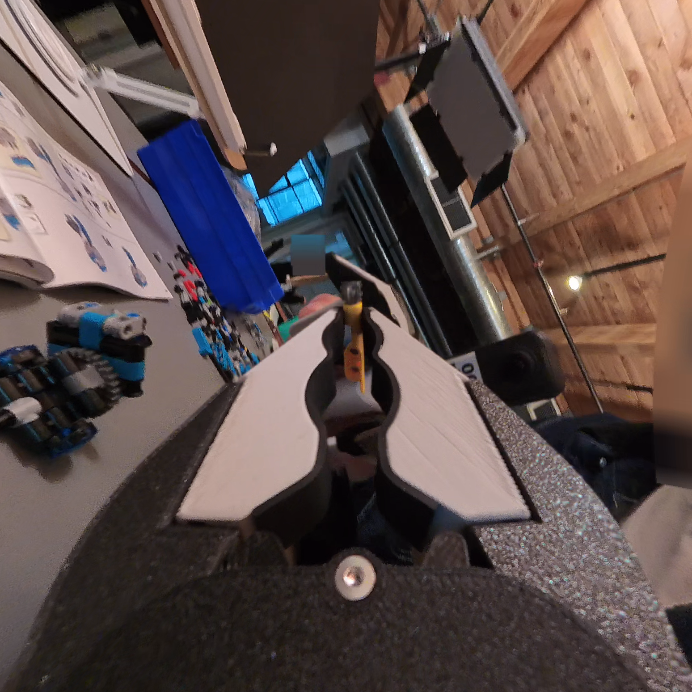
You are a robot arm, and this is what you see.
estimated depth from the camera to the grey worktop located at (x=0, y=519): 10.9 cm.
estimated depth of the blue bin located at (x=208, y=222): 56.4 cm.
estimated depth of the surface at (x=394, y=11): 396.8 cm.
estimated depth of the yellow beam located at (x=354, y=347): 14.0 cm.
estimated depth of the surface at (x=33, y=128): 22.8 cm.
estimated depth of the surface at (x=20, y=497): 11.9 cm.
